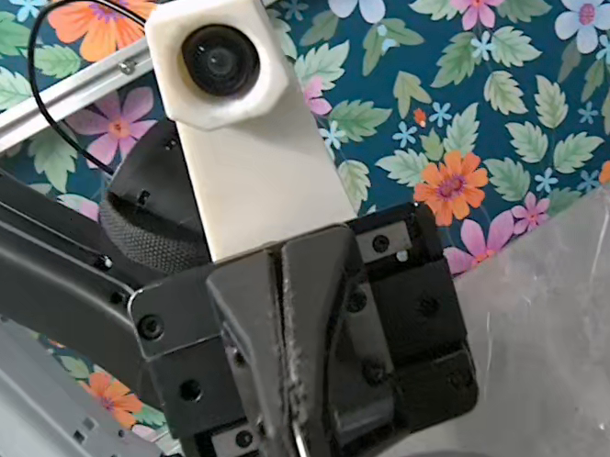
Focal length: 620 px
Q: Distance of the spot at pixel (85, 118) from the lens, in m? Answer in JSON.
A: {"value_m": 0.719}
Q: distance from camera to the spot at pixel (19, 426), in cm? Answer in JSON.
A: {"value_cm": 43.3}
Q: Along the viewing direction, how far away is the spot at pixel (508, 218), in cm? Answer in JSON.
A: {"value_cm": 83.0}
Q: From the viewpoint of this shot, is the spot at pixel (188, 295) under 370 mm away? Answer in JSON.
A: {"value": true}
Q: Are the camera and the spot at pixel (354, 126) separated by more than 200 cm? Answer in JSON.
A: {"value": false}
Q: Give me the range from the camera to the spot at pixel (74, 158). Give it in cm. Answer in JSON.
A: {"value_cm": 73.1}
